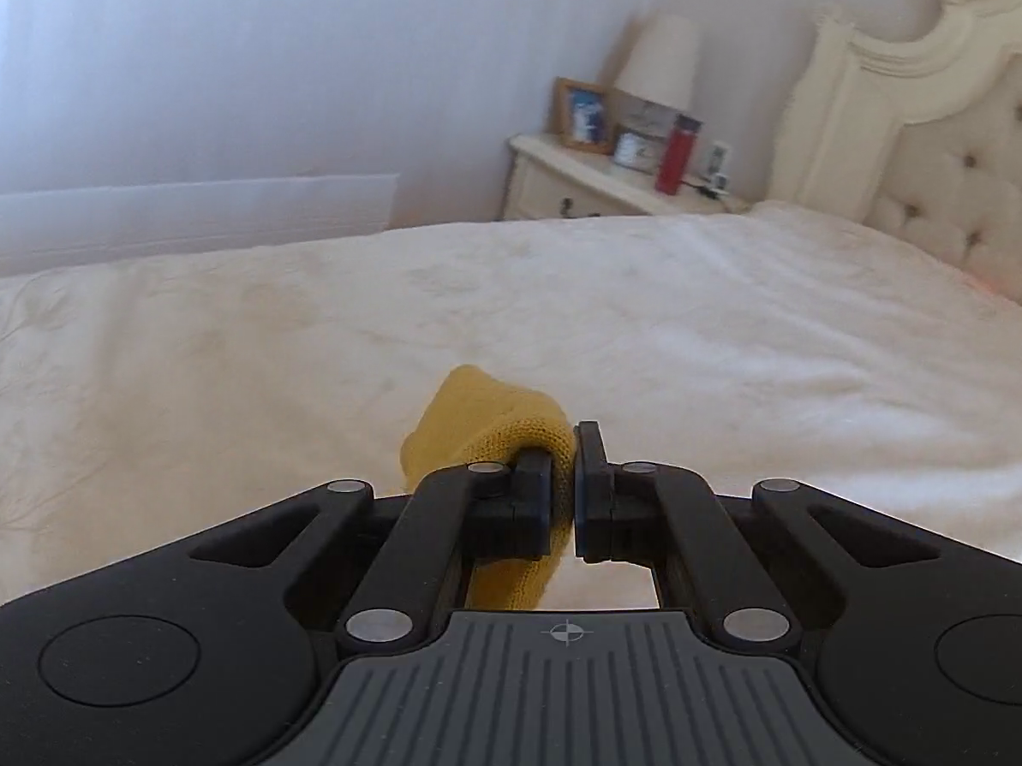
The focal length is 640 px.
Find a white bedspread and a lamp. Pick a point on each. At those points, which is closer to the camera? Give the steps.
White bedspread: pixel (80, 417), depth ≈ 28.7 cm
Lamp: pixel (660, 69), depth ≈ 147.1 cm
Compare the depths: 28.7 < 147.1
Answer: white bedspread
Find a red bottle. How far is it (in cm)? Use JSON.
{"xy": [684, 131], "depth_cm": 131.2}
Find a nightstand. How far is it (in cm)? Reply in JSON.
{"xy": [556, 181], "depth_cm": 148.6}
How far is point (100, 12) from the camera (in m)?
0.74
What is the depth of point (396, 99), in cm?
125.5
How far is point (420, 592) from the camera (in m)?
0.07
